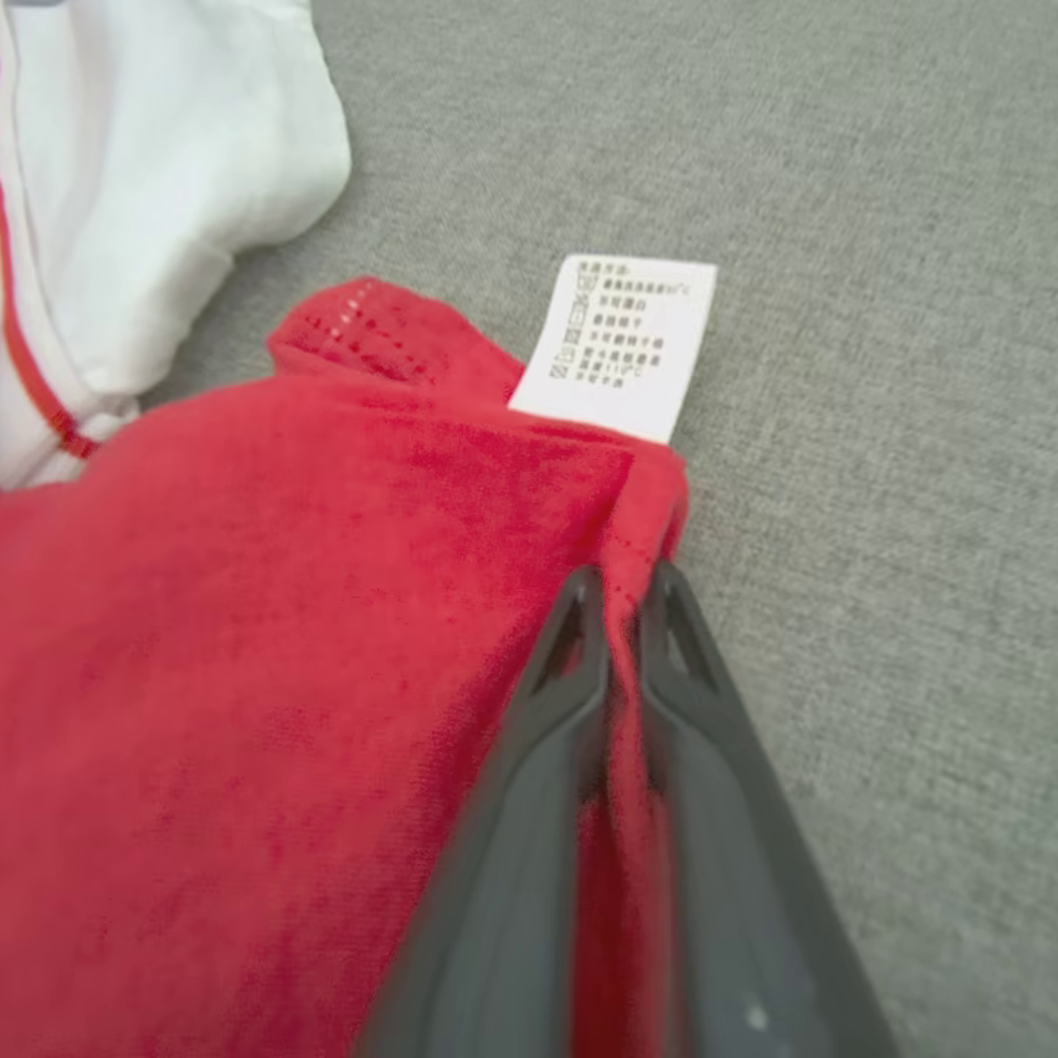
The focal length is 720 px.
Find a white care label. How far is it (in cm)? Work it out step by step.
Position in the image: (617, 346)
Edge pixels: (545, 322), (697, 356)
Size in pixels = √((697 − 545)² + (356 − 322)²) = 156 px
True size ≈ 2.5 cm
Distance from the camera = focal length × true size / size in pixels = 720 × 2.5 / 156 = 11.5 cm
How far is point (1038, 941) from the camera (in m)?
0.078
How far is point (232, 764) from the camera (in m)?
0.086
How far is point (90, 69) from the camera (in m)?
0.136
